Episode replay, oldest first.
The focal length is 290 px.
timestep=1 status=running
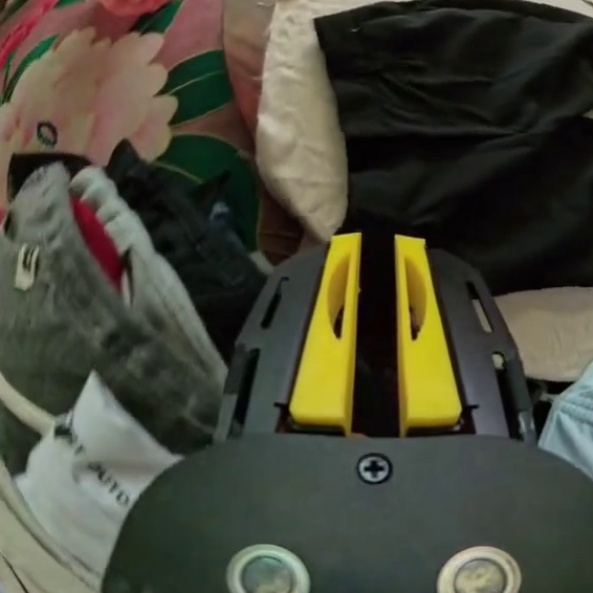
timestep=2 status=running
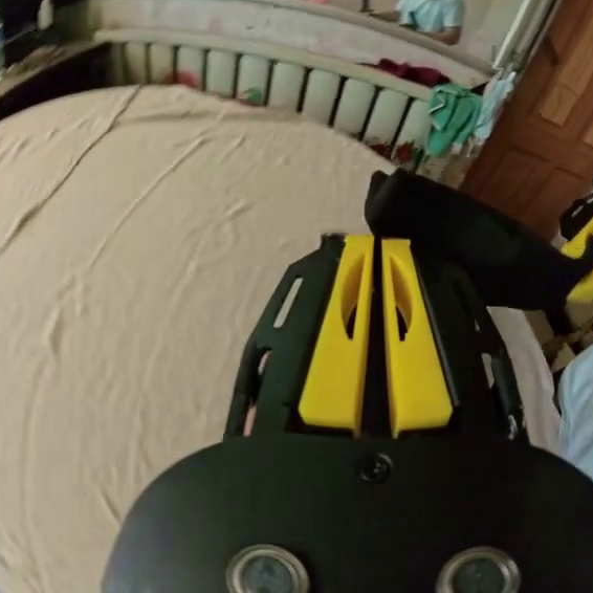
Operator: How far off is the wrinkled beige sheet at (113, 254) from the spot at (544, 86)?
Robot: 169.9 centimeters
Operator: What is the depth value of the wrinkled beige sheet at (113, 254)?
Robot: 37.4 centimeters
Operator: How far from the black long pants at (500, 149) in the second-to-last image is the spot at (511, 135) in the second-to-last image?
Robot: 3.6 centimeters
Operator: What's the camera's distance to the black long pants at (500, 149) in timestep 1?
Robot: 29.9 centimeters
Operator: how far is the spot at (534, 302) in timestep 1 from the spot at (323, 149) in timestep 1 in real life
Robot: 37.3 centimeters
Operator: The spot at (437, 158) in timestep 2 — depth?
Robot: 104.0 centimeters
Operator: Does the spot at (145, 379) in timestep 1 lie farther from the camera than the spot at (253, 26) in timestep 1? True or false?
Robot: False
